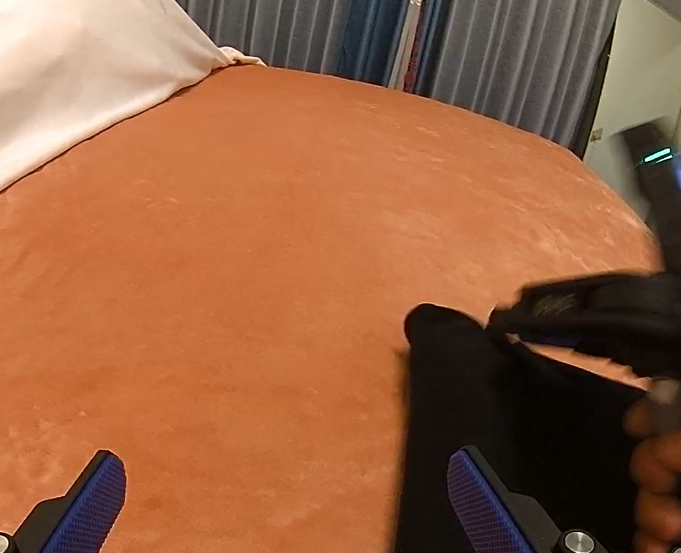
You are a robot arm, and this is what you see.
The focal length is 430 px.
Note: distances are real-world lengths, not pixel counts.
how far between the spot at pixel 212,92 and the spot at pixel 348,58 114cm.
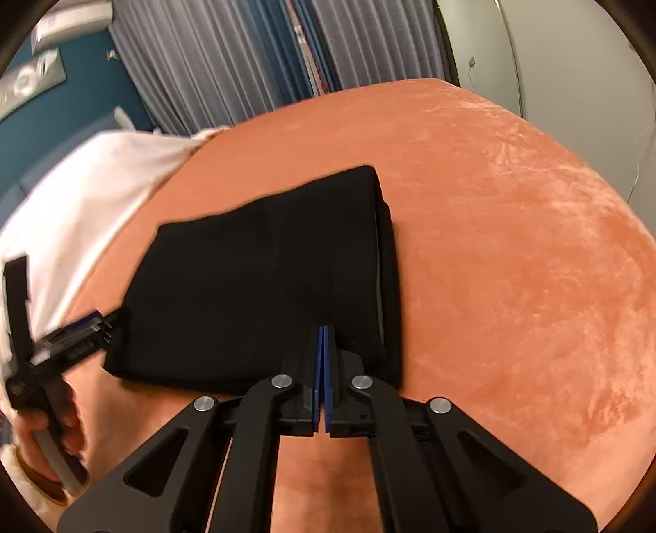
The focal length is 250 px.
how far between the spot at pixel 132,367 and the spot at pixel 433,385 24cm.
